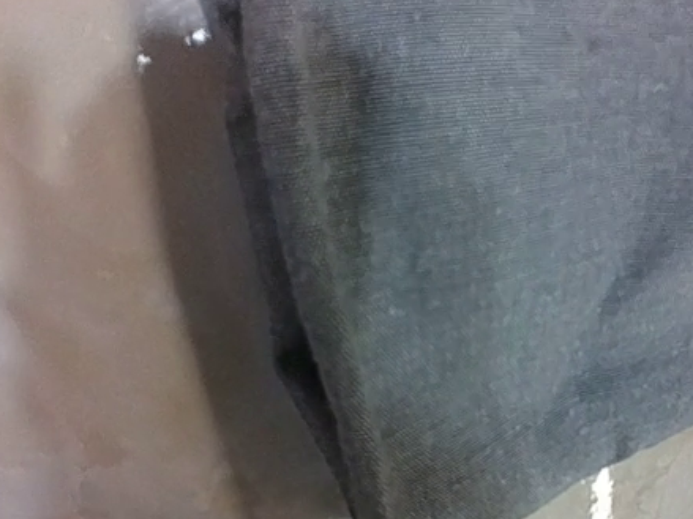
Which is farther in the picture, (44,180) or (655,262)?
(655,262)

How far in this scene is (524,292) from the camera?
0.269 feet

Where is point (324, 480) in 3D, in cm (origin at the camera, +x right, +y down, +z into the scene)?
(-0.5, 3.9, 9.1)

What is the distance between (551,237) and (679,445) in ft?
0.280

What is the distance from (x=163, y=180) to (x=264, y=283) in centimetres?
2.1

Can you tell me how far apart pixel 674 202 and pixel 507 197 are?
0.037m

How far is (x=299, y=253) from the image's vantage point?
2.74 inches

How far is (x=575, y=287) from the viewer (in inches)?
3.34

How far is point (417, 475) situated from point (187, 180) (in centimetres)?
5.7

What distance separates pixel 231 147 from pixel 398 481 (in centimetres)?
5.6

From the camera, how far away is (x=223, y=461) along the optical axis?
0.277 feet

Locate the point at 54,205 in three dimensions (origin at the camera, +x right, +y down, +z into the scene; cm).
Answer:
(-4.1, -0.8, 6.8)

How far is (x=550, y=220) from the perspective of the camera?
0.264 ft

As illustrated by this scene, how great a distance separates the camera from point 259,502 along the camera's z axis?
8.8cm

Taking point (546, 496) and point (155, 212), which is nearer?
point (155, 212)

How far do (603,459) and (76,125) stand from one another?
0.376ft

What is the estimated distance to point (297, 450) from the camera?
0.287 ft

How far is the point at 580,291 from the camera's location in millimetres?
85

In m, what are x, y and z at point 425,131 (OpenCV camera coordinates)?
(0.011, -0.018, 0.073)

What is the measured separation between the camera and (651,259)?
3.45 inches

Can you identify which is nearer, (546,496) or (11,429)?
(11,429)
